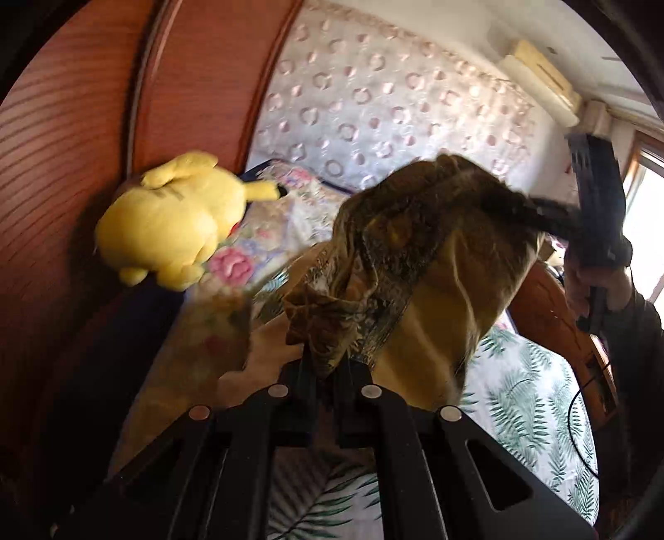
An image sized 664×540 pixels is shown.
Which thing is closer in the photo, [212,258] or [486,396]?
[486,396]

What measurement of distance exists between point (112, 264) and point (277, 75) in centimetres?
186.0

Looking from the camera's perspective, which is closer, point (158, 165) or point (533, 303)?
point (158, 165)

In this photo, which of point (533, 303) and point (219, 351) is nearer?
point (219, 351)

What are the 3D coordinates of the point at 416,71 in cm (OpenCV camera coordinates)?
(67.4, -153.8, 133.7)

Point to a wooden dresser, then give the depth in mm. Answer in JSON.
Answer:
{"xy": [539, 307], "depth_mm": 1320}

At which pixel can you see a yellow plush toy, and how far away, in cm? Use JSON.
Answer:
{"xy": [174, 224], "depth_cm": 39.1}

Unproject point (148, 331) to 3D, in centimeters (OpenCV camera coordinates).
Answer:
(-33.1, 9.4, 39.3)

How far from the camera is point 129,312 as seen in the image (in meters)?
0.400

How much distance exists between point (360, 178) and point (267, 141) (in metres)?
0.798

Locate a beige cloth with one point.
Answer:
(268, 354)

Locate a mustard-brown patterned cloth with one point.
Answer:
(415,270)

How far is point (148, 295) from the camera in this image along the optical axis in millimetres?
442

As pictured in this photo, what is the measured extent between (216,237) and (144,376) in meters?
0.322

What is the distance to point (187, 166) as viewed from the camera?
478mm

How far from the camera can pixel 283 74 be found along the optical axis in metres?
1.464

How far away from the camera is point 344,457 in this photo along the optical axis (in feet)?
0.520

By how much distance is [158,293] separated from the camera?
0.453 meters

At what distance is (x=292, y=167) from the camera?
4.046 feet

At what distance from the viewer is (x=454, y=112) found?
4.836 ft

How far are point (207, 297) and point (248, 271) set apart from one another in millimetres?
131
